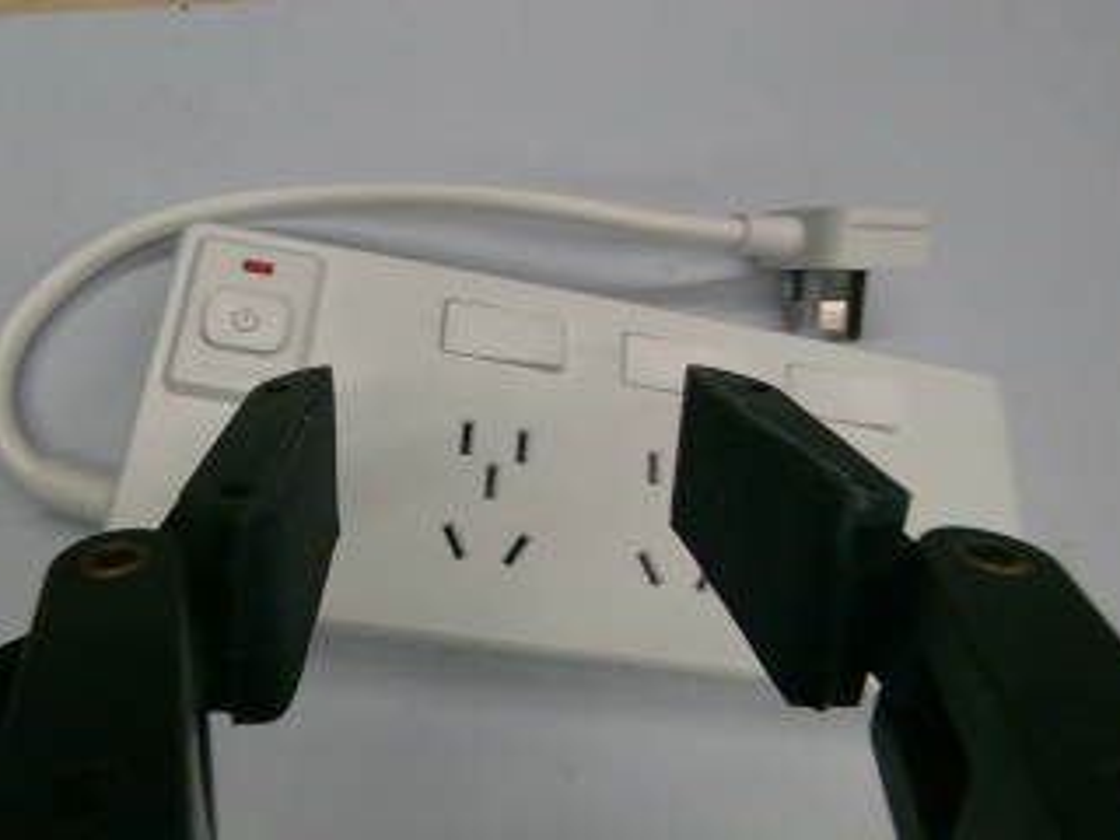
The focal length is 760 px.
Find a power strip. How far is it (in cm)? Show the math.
Location: (505, 379)
Edge pixels: (538, 648), (607, 301)
Apparent size = sqrt((607 - 538)**2 + (648 - 301)**2) = 354 px
Actual size ~ 8.3 cm
Depth = focal length * actual size / apparent size = 760 * 8.3 / 354 = 17.8 cm
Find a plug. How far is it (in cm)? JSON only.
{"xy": [827, 243], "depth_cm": 19.7}
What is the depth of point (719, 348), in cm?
18.8
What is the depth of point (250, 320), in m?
0.17
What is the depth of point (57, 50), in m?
0.21
